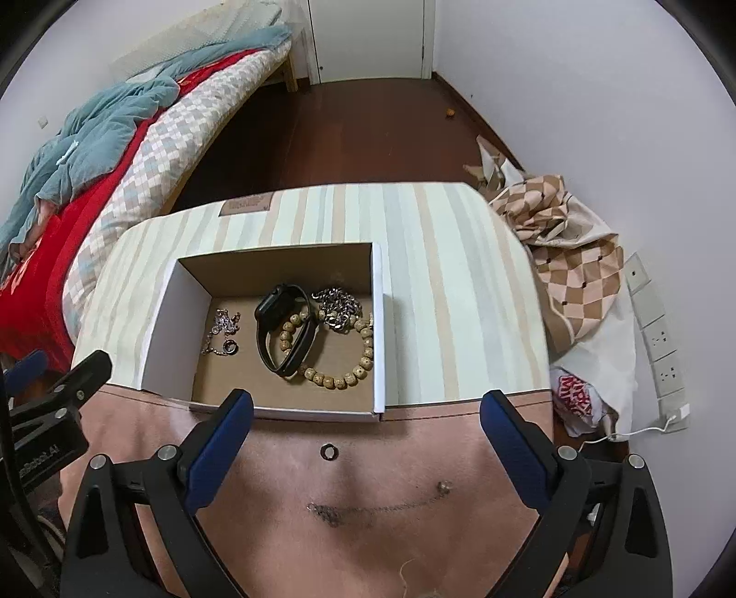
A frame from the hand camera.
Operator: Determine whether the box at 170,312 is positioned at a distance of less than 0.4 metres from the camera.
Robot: yes
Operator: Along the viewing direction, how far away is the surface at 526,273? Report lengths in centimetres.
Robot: 27 centimetres or so.
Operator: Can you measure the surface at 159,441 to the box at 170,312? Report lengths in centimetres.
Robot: Just about 13 centimetres.
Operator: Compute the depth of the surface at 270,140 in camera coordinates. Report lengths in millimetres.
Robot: Looks like 1187 millimetres.
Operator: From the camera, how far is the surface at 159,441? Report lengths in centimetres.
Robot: Looks like 20 centimetres.
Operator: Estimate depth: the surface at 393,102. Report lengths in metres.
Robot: About 1.35 metres.
